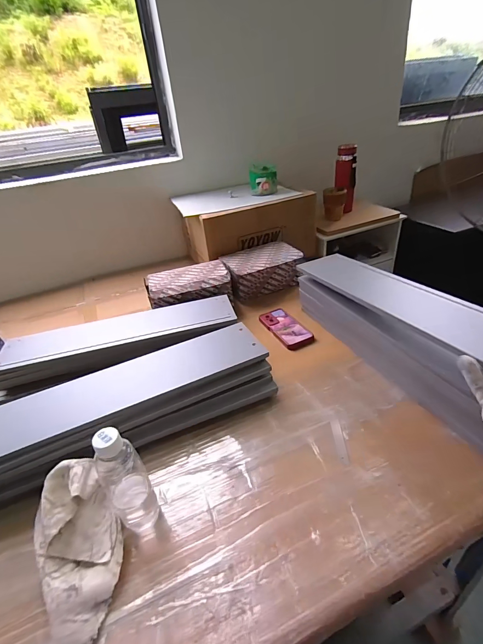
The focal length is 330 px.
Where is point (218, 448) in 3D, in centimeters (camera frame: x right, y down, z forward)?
(-4.2, 23.3, 60.1)

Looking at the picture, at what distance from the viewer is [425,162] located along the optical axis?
168.7cm

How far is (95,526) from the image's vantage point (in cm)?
48.4

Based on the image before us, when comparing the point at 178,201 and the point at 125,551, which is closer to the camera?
the point at 125,551

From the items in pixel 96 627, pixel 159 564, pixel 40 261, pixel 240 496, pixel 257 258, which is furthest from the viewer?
pixel 40 261

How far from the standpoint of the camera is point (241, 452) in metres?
0.586

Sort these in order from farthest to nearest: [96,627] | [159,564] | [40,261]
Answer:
[40,261]
[159,564]
[96,627]

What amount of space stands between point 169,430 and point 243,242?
71.6 cm

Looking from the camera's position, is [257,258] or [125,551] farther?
[257,258]

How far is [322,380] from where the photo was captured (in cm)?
70.8

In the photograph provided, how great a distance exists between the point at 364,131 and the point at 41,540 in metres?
1.925

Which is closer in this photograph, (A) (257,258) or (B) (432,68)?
(A) (257,258)

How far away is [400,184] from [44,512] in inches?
80.20

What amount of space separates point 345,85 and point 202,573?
5.825 ft

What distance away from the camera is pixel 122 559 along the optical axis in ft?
1.469

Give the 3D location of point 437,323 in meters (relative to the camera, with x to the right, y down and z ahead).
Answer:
(0.377, 0.003, 0.629)

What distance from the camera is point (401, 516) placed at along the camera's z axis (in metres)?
0.479

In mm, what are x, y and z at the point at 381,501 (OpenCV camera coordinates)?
(214, 273, 497)

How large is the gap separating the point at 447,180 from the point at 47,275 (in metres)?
1.673

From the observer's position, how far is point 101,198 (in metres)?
1.304

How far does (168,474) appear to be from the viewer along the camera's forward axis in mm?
565

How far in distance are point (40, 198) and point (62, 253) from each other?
21.4 centimetres

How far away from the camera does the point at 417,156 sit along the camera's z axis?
1682mm
